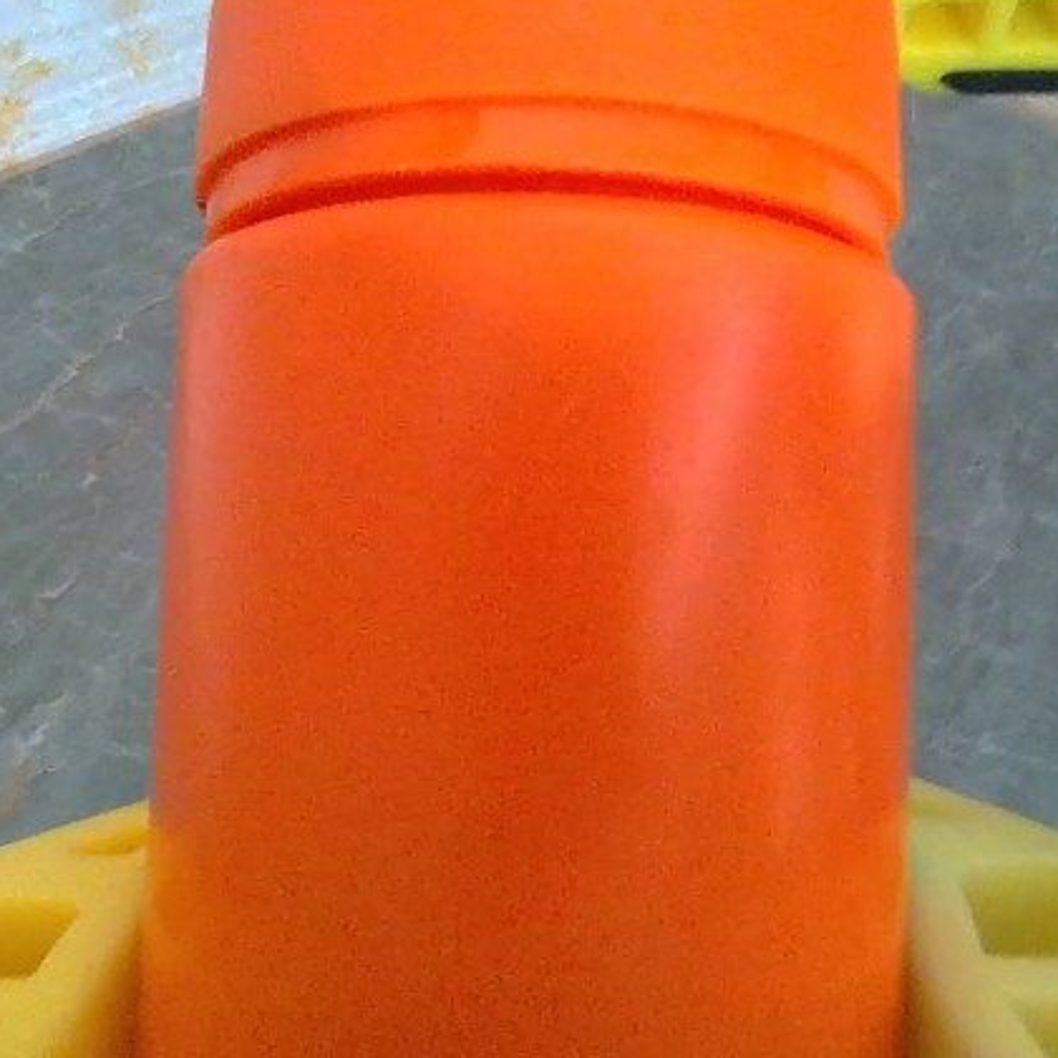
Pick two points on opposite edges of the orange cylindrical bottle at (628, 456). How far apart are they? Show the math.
Physical size ≈ 4.6 cm
Edges: (175, 449), (910, 461)
Apparent size = √((910 − 175)² + (461 − 449)²) = 735 px
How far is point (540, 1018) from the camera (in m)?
0.052
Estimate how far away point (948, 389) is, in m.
0.407
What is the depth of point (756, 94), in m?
0.053
